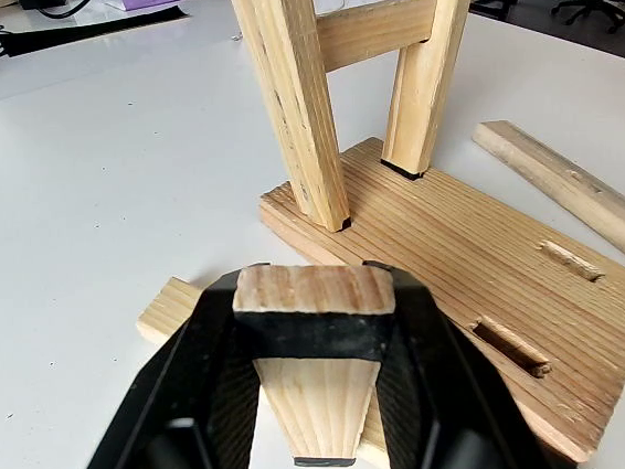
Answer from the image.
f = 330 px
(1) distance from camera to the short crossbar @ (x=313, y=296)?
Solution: Approximately 2.7 inches.
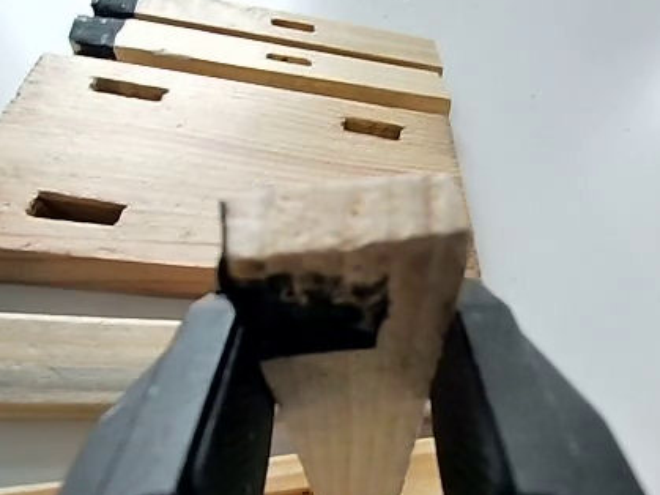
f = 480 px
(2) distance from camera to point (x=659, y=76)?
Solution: Approximately 16.5 inches.
